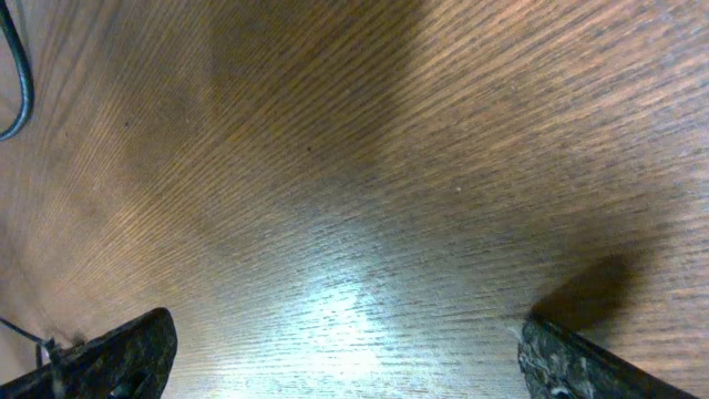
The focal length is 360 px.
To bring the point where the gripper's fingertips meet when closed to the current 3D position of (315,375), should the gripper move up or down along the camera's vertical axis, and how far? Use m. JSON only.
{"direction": "down", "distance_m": 0.043}

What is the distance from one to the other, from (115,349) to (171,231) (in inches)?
4.90

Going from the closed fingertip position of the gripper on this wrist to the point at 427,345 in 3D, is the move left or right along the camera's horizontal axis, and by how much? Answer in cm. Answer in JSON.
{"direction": "right", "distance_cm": 2.5}

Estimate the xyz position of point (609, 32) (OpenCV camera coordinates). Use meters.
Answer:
(0.049, -0.031, 0.067)

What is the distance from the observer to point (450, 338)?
0.111 m

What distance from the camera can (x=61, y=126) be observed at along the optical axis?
219 millimetres

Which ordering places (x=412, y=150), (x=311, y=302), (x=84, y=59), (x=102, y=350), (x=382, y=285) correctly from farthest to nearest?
(x=84, y=59)
(x=311, y=302)
(x=382, y=285)
(x=412, y=150)
(x=102, y=350)

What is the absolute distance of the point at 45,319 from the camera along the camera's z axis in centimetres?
42.1

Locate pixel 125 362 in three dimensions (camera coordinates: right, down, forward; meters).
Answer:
(-0.046, 0.033, 0.072)

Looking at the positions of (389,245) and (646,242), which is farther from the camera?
(389,245)

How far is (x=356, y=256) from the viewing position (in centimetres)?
12.1

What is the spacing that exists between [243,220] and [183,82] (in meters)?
0.059

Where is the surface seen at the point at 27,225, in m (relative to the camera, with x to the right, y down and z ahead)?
(-0.305, 0.026, 0.334)

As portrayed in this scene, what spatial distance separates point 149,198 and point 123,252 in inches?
2.67

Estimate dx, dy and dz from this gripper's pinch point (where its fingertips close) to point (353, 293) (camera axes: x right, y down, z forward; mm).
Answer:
(1, -1, 32)

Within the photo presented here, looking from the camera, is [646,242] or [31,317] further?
[31,317]

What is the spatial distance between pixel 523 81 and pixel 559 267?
45 millimetres

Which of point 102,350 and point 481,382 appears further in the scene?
point 481,382

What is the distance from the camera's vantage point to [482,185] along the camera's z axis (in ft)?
0.294

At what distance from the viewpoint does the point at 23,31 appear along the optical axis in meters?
0.204

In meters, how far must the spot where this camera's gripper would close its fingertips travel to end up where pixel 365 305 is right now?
0.032

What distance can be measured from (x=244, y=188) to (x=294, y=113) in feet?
0.139

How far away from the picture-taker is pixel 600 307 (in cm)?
8.4

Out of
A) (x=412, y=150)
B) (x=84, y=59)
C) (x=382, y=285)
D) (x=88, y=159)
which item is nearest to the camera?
(x=412, y=150)

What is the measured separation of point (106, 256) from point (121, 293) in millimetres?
29

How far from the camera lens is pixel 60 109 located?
0.695 feet

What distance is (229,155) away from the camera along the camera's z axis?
0.457 feet
